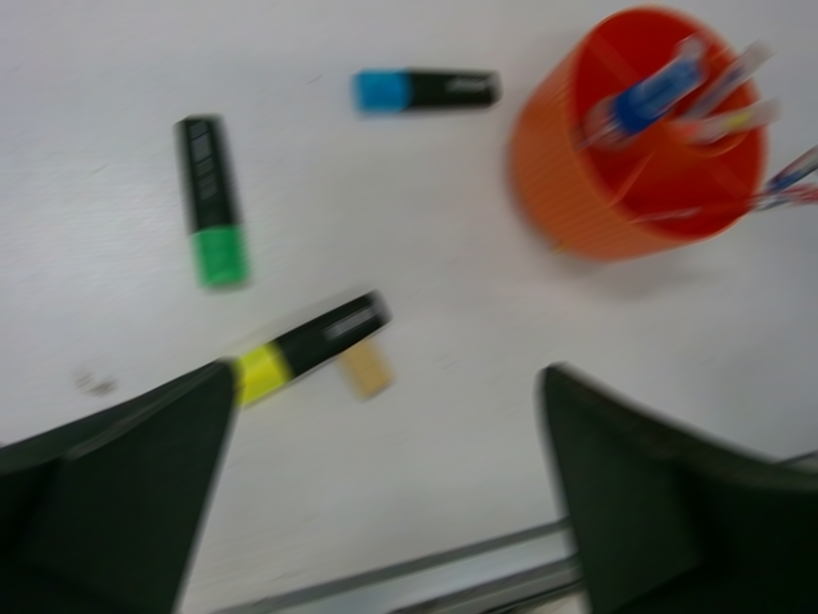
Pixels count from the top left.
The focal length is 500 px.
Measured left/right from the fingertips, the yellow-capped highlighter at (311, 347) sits 51 mm left.
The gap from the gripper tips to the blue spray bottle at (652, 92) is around 202 mm.
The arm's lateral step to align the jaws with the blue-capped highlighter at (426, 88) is 19 mm right.
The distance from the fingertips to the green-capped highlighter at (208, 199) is 204 mm.
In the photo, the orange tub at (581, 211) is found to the right of the gripper.
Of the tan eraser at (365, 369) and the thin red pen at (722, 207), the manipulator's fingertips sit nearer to the tan eraser.
